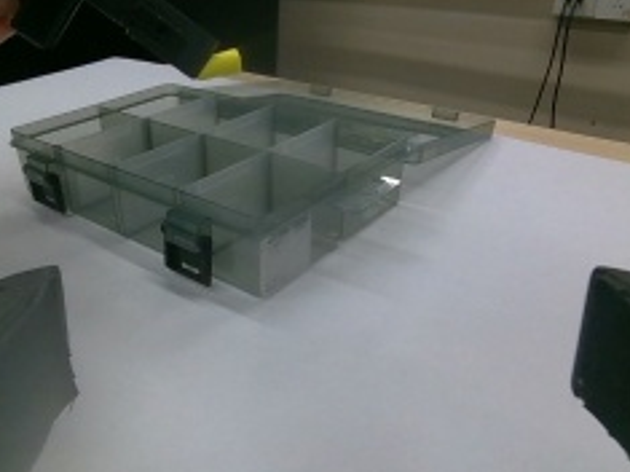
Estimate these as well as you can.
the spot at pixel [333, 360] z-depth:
0.225 m
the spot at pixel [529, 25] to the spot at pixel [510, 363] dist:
1.395 m
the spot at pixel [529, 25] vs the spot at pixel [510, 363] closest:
the spot at pixel [510, 363]
